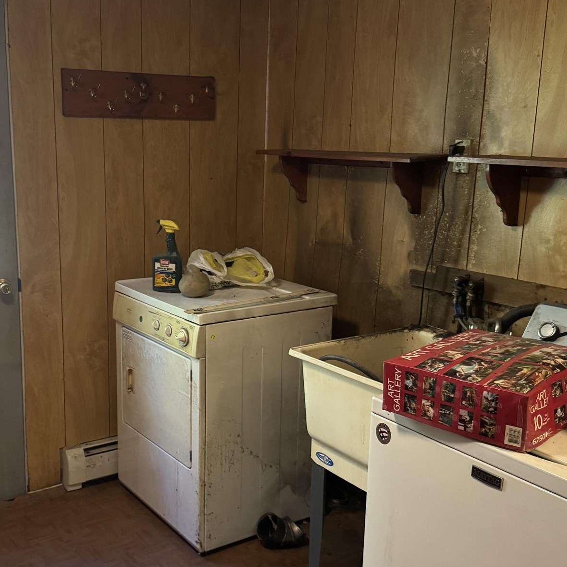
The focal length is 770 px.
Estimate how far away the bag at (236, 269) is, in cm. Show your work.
Edge pixels: (187, 267), (270, 263)
True size ≈ 34.3 cm
Size in the image = √((270 - 187)² + (267 - 263)²) = 83 px
Depth = focal length · true size / size in the image = 770 · 34.3 / 83 = 318.2 cm
